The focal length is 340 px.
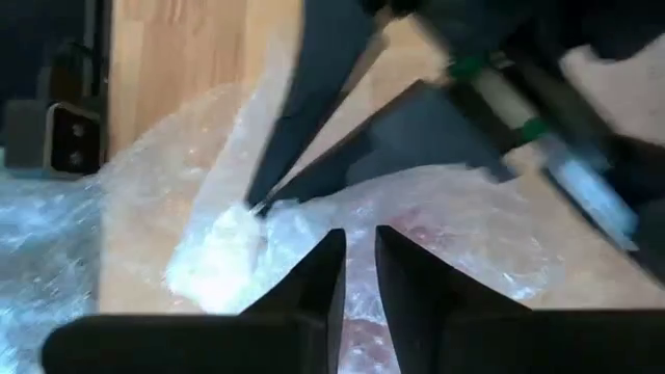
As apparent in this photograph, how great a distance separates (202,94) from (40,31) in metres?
0.126

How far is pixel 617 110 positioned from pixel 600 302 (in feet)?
0.478

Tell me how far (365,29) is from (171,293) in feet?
0.747

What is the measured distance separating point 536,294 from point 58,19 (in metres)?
0.402

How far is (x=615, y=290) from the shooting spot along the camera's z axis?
24.8 cm

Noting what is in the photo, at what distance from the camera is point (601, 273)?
24.8 centimetres

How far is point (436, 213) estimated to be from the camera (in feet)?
0.799

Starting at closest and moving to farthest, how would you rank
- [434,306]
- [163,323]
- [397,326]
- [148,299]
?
[163,323] → [434,306] → [397,326] → [148,299]

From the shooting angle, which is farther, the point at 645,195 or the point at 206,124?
the point at 206,124

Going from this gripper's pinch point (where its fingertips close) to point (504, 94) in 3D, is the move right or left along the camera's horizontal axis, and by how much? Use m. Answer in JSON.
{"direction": "right", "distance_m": 0.034}

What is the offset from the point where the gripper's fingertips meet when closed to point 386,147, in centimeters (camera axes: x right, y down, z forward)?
(0.5, -3.0, -1.3)

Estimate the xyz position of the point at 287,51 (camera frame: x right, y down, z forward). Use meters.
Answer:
(-0.032, -0.100, 0.246)

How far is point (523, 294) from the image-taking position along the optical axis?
0.800 feet

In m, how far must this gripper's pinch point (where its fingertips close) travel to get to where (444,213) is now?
0.152

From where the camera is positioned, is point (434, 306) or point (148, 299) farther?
point (148, 299)

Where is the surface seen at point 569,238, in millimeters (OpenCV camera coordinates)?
(177, 37, 247)

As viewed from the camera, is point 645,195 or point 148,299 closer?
point 645,195

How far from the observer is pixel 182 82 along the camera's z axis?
0.242m

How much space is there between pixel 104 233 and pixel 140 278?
4.1 cm

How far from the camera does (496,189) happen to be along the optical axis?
24.6 cm

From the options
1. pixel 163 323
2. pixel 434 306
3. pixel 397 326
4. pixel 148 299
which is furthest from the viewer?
pixel 148 299

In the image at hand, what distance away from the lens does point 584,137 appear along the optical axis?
8.8 centimetres

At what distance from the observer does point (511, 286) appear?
24.4 cm

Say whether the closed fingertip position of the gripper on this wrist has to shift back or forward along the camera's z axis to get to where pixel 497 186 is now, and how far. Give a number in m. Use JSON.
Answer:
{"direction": "forward", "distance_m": 0.137}

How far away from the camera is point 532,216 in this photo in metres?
0.247

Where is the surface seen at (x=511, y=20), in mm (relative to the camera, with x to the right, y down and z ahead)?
(41, -38, 76)

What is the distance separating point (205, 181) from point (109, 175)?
68 millimetres
